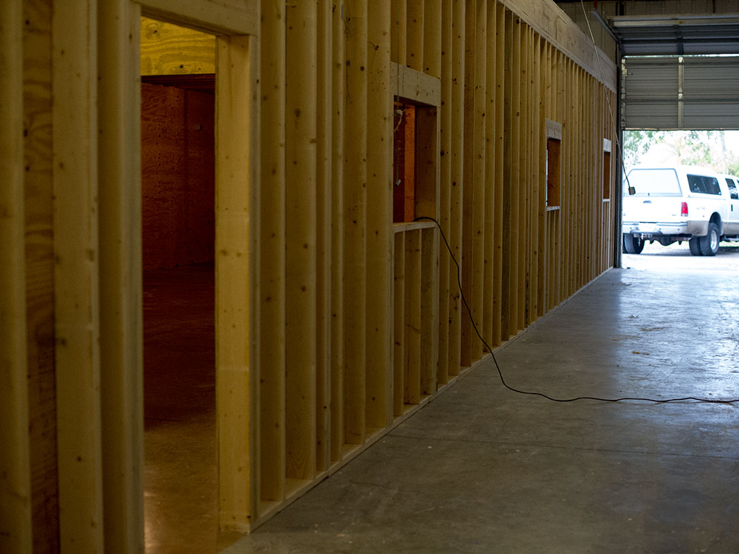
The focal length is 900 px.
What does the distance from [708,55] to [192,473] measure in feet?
53.2

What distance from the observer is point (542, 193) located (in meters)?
10.9

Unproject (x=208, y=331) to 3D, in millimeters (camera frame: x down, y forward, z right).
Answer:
(598, 9940, -1763)

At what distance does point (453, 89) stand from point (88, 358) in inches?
194

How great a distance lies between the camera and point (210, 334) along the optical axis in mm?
9783

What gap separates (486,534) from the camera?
4147mm

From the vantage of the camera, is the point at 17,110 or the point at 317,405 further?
the point at 317,405

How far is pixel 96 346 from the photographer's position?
312 centimetres

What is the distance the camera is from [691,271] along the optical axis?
17003 millimetres

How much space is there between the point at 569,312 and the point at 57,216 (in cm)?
931

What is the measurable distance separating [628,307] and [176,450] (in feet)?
26.0

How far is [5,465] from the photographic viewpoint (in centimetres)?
295

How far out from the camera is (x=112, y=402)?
3277mm

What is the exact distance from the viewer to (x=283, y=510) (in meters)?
4.49

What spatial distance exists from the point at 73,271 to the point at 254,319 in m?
1.23

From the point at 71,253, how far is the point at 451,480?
2634mm

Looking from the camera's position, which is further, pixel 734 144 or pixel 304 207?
pixel 734 144

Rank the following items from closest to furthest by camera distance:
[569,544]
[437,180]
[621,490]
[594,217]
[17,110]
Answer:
[17,110] < [569,544] < [621,490] < [437,180] < [594,217]

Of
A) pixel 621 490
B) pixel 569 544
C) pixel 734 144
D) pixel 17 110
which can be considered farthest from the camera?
pixel 734 144

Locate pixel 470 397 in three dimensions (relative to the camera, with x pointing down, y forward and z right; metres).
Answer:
(0.93, 6.96, 0.78)

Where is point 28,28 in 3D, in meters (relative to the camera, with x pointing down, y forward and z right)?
(-0.82, 2.99, -1.13)

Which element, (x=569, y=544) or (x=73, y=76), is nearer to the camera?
(x=73, y=76)

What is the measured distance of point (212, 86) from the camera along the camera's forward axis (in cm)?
951
